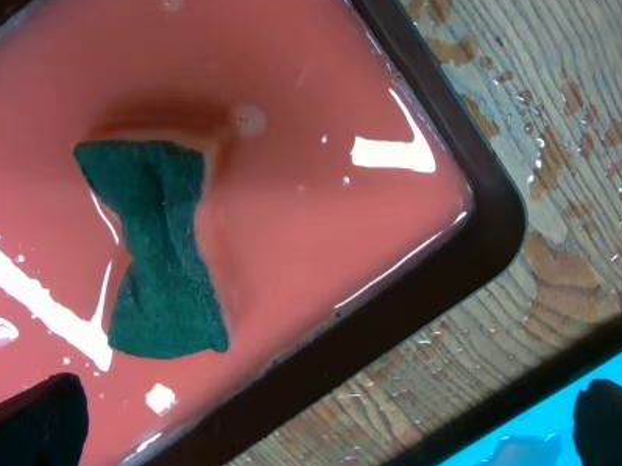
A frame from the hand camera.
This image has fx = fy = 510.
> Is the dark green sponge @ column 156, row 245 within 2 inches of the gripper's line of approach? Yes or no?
no
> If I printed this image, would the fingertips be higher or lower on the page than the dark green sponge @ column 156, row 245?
lower
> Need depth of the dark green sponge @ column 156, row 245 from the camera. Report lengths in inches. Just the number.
8
